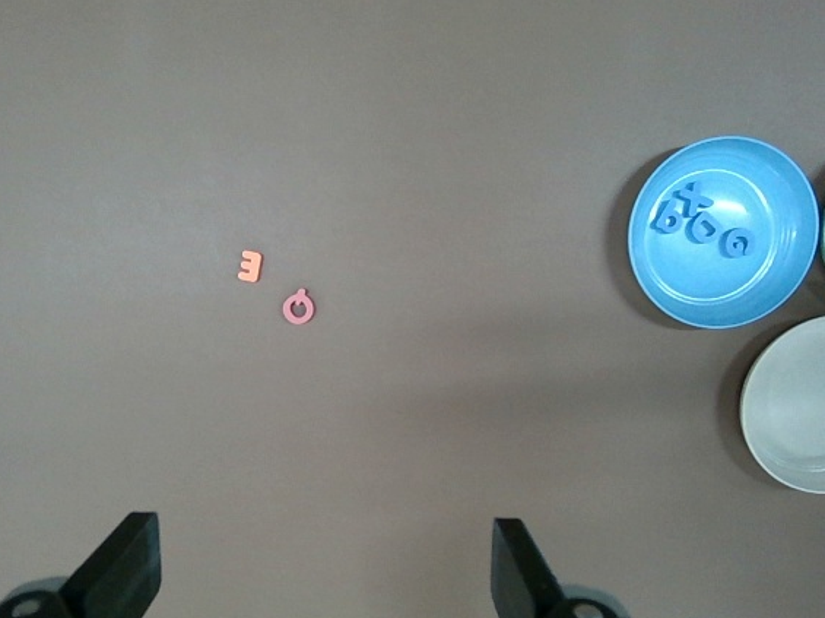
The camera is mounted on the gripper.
Confirm or deny: the blue plate located at [723, 235] is wider than 29 cm.
(A) Yes (B) No
Answer:
(B) No
What's the distance to the blue plate located at [723, 235] from the camera position?
(A) 36.8 cm (B) 60.3 cm
Answer:
(B) 60.3 cm
